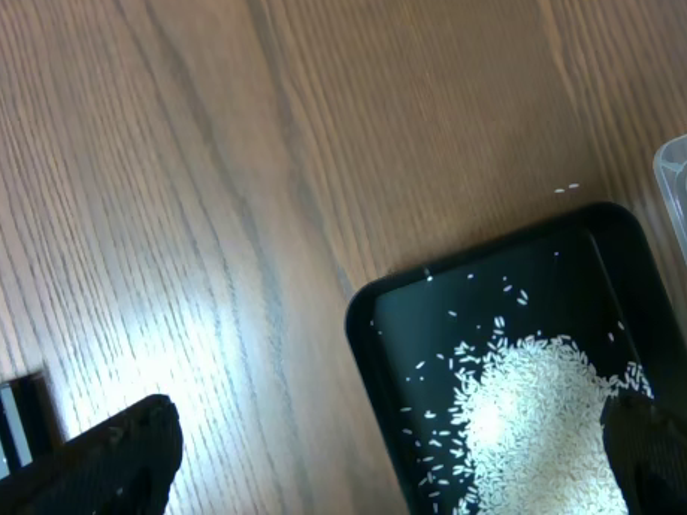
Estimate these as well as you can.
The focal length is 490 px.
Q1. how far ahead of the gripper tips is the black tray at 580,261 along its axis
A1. Approximately 0.22 m.

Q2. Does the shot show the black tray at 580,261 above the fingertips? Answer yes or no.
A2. Yes.

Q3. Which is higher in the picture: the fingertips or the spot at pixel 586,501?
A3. The fingertips.

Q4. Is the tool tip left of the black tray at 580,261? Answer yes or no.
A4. Yes.

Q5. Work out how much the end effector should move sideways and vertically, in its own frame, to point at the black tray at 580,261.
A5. Right 0.13 m, down 0.08 m.

